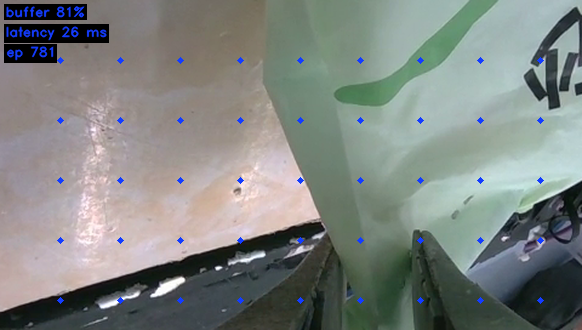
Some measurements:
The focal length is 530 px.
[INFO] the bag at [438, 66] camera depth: 12 centimeters.
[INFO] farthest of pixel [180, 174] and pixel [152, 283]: Pixel [152, 283].
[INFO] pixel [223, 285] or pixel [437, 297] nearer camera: Pixel [437, 297].
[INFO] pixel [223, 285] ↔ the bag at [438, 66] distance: 13 centimeters.
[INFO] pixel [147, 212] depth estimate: 16 centimeters.
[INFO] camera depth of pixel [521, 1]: 12 centimeters.
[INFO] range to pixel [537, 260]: 58 centimeters.
